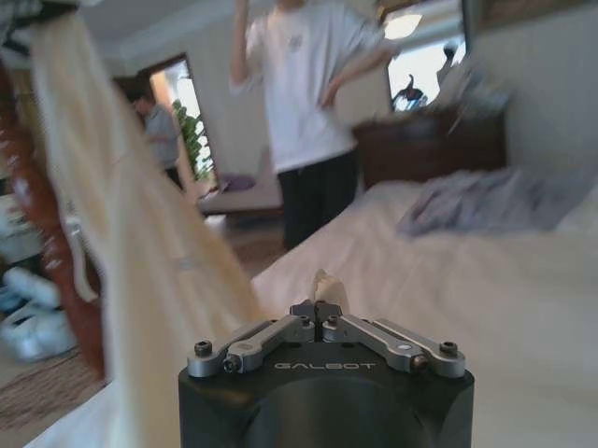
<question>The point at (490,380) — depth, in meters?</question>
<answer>0.465 m, roughly.</answer>
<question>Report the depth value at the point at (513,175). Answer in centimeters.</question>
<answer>I'd say 111.4 cm.</answer>
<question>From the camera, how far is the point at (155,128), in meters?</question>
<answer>I'd say 3.697 m.</answer>
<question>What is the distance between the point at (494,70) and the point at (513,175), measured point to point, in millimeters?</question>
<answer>~2329 mm</answer>
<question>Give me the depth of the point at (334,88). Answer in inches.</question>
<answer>The depth is 55.4 in.</answer>
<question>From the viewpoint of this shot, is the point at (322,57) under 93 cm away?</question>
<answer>No.</answer>
